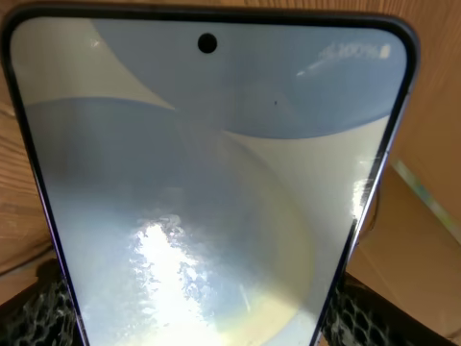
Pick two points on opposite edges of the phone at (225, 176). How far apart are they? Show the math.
Actual span: about 7.6 cm
Endpoints: (34, 173), (376, 180)
Span in pixels = sqrt((376 - 34)^2 + (180 - 173)^2) = 342 px
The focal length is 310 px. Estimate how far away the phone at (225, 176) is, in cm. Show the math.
Depth = focal length * actual span / span in pixels = 310 * 7.6 / 342 = 6.9 cm
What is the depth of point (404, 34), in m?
0.054
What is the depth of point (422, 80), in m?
0.412
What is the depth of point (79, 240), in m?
0.079
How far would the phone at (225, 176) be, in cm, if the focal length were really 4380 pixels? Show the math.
Depth = focal length * actual span / span in pixels = 4380 * 7.6 / 342 = 97.3 cm
